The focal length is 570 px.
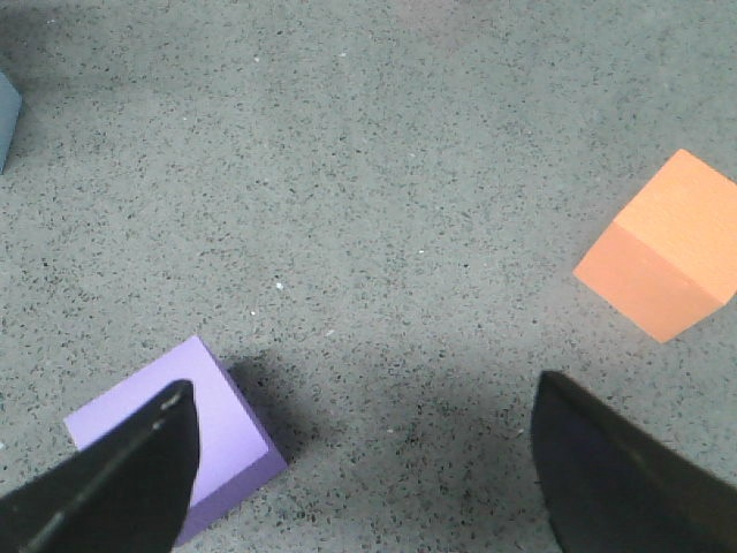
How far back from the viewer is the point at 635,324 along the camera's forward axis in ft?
1.02

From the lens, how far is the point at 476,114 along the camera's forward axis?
372 mm

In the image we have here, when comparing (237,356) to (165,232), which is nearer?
(237,356)

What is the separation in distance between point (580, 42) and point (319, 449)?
323 millimetres

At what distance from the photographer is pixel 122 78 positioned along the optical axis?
38.1 cm

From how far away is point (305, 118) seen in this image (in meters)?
0.37

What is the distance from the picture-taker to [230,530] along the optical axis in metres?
0.27

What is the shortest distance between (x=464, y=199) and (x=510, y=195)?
0.03 meters

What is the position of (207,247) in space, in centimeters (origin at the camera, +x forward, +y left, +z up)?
(32.9, 9.1, 0.9)

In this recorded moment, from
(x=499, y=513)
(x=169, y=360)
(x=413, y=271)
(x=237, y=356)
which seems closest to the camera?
(x=169, y=360)

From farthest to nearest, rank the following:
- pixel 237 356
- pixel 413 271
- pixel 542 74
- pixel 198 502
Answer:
1. pixel 542 74
2. pixel 413 271
3. pixel 237 356
4. pixel 198 502

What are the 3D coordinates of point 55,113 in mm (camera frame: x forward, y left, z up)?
(368, 199, 96)

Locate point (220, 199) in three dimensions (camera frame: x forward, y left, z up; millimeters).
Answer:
(342, 87, 38)

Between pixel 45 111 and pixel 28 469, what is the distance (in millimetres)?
222

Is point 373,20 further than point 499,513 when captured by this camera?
Yes

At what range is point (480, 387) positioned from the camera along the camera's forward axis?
297 millimetres

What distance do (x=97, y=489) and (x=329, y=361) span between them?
230 millimetres

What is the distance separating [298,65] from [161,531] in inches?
13.59

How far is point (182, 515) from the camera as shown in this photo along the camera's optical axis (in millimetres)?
99

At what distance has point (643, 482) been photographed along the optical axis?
0.07 m

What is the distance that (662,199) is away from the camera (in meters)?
0.27

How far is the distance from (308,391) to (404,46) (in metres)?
0.25
